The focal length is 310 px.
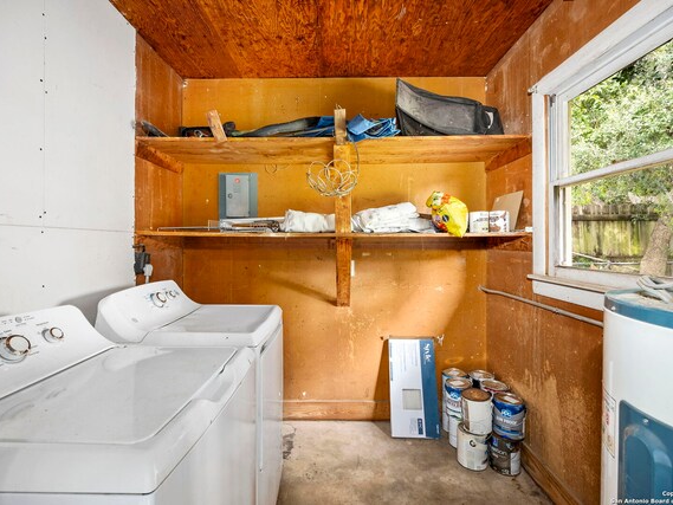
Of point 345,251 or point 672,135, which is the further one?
point 345,251

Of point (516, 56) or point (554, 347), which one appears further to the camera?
point (516, 56)

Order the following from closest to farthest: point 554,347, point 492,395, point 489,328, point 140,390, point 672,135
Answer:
point 140,390 < point 672,135 < point 554,347 < point 492,395 < point 489,328

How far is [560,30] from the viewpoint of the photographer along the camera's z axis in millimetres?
1403

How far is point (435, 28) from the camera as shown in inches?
62.2

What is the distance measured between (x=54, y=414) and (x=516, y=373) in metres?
1.95

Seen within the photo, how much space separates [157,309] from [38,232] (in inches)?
19.3

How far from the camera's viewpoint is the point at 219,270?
2.06 metres

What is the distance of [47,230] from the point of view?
3.65 ft

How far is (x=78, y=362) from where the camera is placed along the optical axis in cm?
91

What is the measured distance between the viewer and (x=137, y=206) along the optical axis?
1.62 metres

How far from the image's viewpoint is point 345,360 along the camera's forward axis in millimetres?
2061

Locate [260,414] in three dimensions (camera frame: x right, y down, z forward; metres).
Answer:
(-0.27, 0.59, 1.11)

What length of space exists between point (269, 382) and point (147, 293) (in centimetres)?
67

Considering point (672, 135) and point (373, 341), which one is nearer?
point (672, 135)

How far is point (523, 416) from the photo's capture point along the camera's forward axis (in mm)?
1569

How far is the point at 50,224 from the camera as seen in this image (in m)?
1.12

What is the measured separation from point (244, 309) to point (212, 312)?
15cm

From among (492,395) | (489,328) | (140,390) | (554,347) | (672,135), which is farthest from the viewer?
(489,328)

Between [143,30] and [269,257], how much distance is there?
4.57 feet

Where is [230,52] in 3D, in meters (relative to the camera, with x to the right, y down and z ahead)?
(-0.61, -1.15, 1.77)

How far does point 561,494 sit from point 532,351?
0.61 metres

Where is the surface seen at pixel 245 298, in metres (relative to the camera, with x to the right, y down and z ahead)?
(-0.61, 0.31, 2.06)
